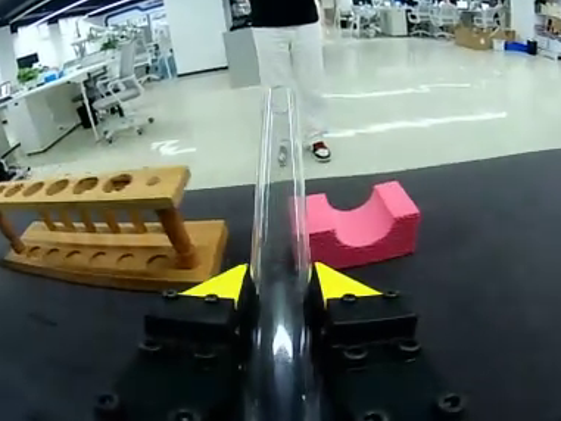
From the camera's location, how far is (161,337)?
0.076 metres

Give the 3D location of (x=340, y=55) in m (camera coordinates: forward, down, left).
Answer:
(4.239, -2.335, -0.921)

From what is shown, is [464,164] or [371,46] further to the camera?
[371,46]

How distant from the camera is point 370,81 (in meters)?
3.119

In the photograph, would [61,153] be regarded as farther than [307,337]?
Yes

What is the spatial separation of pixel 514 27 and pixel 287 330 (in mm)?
6481

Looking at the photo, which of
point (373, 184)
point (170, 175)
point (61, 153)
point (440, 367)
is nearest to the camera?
point (440, 367)

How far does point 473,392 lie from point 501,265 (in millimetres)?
102

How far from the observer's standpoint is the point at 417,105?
245.7cm

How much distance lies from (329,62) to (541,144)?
3044 millimetres

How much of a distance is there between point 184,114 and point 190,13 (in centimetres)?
232.9

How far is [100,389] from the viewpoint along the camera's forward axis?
148 millimetres

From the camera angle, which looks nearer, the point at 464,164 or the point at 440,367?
the point at 440,367

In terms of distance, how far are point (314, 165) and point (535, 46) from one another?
502.3cm

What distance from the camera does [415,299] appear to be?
7.20 inches

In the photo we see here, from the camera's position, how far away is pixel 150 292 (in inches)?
8.46

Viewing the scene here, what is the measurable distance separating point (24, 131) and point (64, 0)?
3815mm

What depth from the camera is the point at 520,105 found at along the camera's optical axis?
7.185ft

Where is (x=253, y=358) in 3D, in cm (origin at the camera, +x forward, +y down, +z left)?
(9.3, 4.8, 0.9)

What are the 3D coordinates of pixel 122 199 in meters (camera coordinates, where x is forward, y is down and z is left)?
(0.165, -0.003, 0.091)

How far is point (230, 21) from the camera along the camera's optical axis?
4.282 metres

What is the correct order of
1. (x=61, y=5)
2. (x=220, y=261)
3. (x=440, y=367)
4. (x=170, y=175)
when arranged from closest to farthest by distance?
(x=440, y=367) → (x=170, y=175) → (x=220, y=261) → (x=61, y=5)

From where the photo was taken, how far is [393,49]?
166.26 inches
